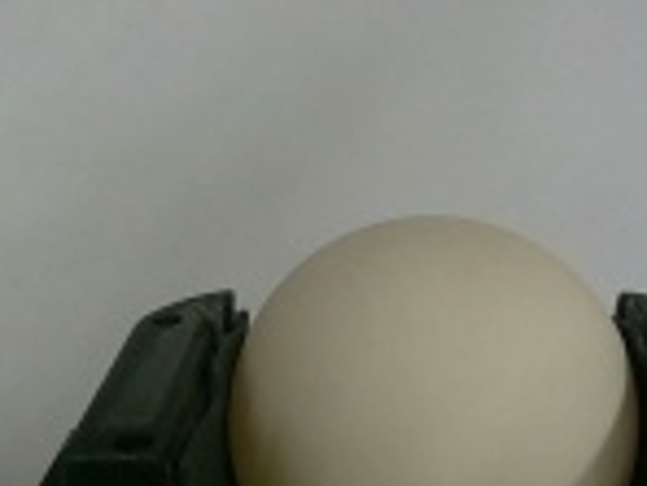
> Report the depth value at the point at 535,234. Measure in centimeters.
Roughly 18.9 cm.
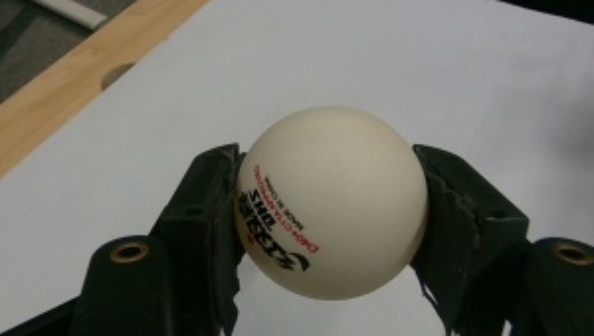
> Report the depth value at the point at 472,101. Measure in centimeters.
Roughly 35.0 cm.
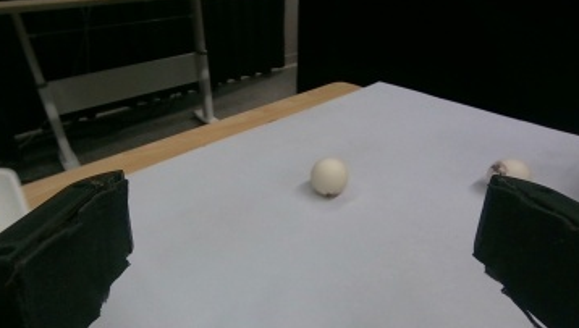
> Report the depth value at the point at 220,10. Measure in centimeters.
Roughly 222.0 cm.
